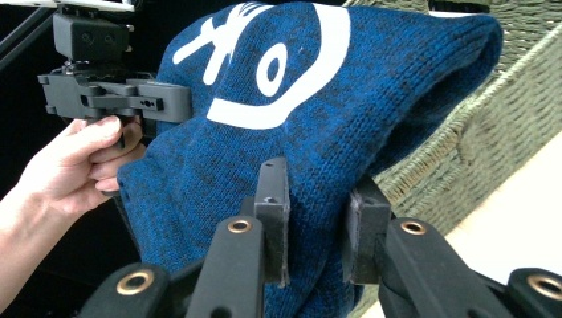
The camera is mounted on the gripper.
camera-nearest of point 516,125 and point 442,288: point 442,288
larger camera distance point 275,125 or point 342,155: point 275,125
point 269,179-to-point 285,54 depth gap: 0.036 m
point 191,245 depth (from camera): 0.136 m
